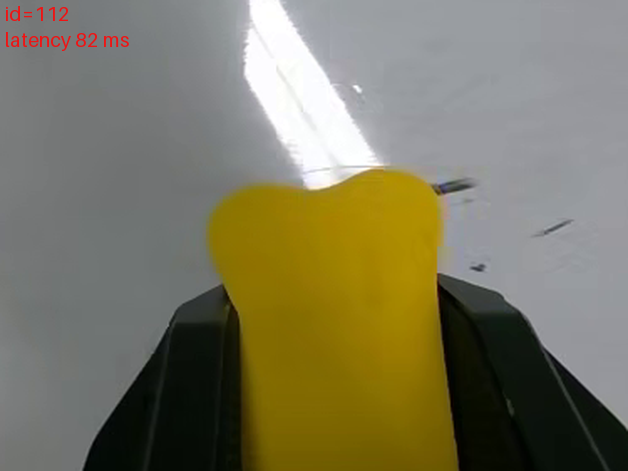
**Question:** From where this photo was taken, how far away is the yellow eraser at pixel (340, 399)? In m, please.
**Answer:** 0.081 metres.

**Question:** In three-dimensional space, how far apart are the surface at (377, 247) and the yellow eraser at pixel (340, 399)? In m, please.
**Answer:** 0.020 metres.

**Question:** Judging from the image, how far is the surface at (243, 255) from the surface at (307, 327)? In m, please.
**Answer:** 0.013 metres.

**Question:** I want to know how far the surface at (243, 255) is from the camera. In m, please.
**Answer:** 0.088 metres.

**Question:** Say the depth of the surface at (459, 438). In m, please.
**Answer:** 0.079 metres.

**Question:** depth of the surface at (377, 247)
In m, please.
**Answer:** 0.088 metres.

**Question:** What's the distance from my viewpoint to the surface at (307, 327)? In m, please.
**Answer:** 0.083 metres.

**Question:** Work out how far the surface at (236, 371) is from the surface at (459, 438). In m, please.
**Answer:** 0.028 metres.

